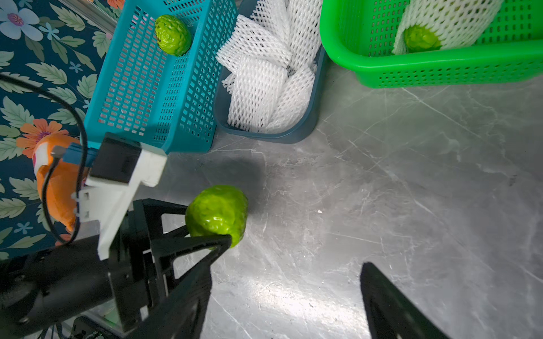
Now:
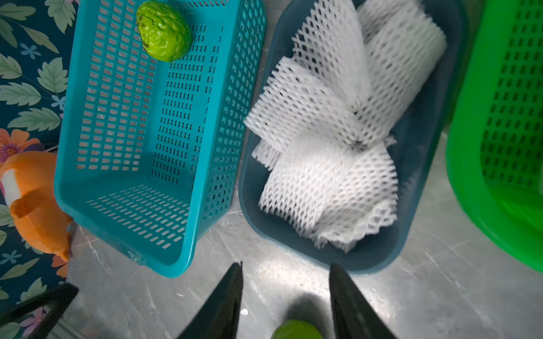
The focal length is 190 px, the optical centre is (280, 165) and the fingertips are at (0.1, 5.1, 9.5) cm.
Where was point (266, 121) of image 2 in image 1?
[230, 56]
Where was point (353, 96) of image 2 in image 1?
[283, 35]
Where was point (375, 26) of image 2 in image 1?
out of view
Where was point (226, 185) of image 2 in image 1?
[207, 125]
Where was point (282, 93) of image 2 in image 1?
[240, 39]
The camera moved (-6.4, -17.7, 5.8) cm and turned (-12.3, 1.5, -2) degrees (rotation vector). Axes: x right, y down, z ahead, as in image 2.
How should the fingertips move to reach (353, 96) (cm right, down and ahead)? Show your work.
Match in image 1: (283, 35)
Lens distortion: small
Without the rotation = (283, 35) rotated by (12.3, -1.5, 2) degrees = (284, -36)
Shift in y = -36 − 96 = -132 px
Pixels from centre = -36 − 165 = -201 px
Depth = (focal length × move down − pixels from centre × move ahead) / shift = (190 × (-17.7) − (-201) × 5.8) / (-132) = (-3363 − (-1165.8)) / (-132) = -2197.2 / (-132) = 16.6 cm
Right of the camera ≈ 6.4 cm
Down from the camera ≈ -5.6 cm
Offset = (right, down, depth) − fingertips = (6.4, -5.6, 16.6) − (0.1, 5.1, 9.5) = (6.3, -10.7, 7.1) cm
Between the fingers? no
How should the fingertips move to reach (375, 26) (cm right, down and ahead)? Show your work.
Match in image 1: out of view, so can't triangulate
Depth by eye ≈ 16.0 cm
Right of the camera ≈ 8.0 cm
Down from the camera ≈ -10.9 cm
Offset = (right, down, depth) − fingertips = (8.0, -10.9, 16.0) − (0.1, 5.1, 9.5) = (7.9, -16.0, 6.5) cm
Between the fingers? no
